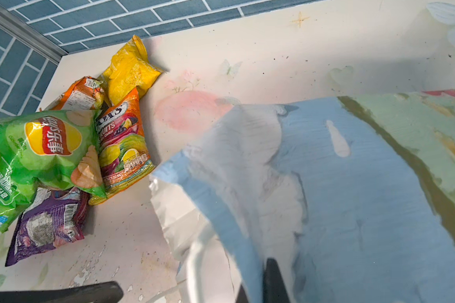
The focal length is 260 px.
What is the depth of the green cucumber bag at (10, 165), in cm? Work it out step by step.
Real span ≈ 12.7 cm
Endpoints: (3, 118), (19, 213)
Span in pixels = √((19 − 3)² + (213 − 118)²) = 96 px
Depth = focal length × real span / span in pixels = 260 × 12.7 / 96 = 34.4 cm
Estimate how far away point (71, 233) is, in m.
0.416
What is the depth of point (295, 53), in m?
0.442
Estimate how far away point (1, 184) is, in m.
0.354
